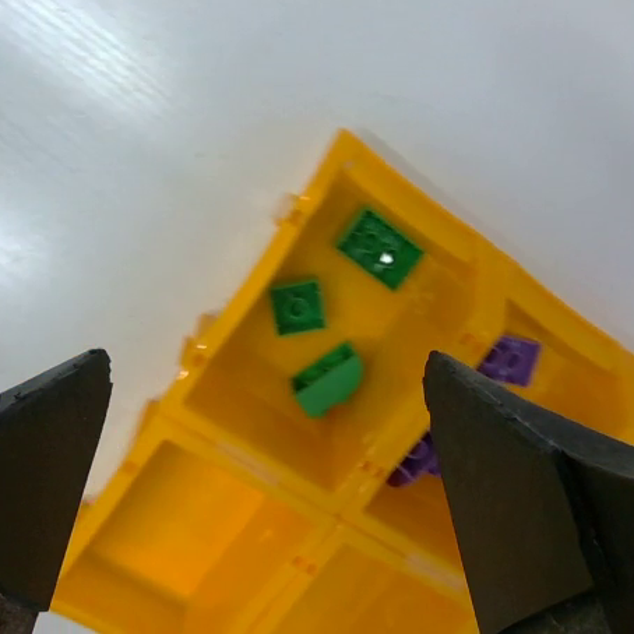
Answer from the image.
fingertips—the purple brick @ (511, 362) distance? 26.1 cm.
